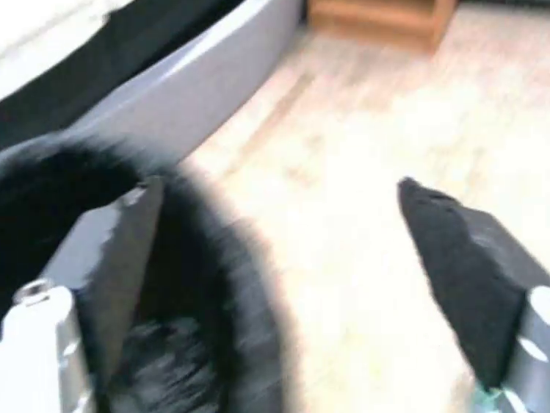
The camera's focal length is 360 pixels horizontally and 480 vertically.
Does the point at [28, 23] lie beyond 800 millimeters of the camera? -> Nope
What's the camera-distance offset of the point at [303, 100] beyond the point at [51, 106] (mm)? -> 391 millimeters
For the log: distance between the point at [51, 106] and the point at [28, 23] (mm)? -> 126 millimeters
